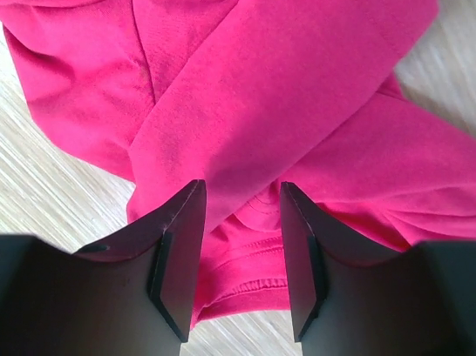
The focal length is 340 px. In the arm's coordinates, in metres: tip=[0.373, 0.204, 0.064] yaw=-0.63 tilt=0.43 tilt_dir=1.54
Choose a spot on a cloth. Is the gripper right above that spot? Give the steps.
Cloth: at (227, 62)
Where the gripper would land: (247, 172)
Offset right in the image ≈ -0.011 m
Offset up in the image ≈ 0.049 m
Image right, in the arm's axes = (cos(yaw), sin(yaw)) = (cos(-0.63), sin(-0.63)) = (0.808, -0.589)
Image up, in the arm's axes = (-sin(yaw), cos(yaw)) = (0.589, 0.808)
Move = offset right × image right + offset up × image up = -0.011 × (0.808, -0.589) + 0.049 × (0.589, 0.808) = (0.020, 0.046) m
New position = tip + move = (0.373, 0.204) + (0.020, 0.046) = (0.393, 0.250) m
Distance to move = √(0.020² + 0.046²) = 0.050 m
Lined up (within 0.02 m)? 0.050 ≥ 0.02, so no
